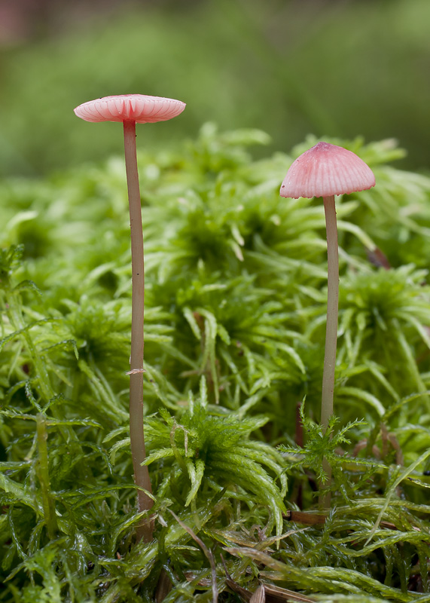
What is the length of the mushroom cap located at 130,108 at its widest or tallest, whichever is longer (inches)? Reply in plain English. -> Roughly 0.6 inches at its longest.
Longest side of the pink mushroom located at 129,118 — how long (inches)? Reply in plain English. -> around 2.4 inches
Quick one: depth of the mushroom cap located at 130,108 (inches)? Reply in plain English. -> It's 3.4 inches away.
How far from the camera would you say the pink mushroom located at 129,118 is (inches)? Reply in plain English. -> 3.5 inches, roughly.
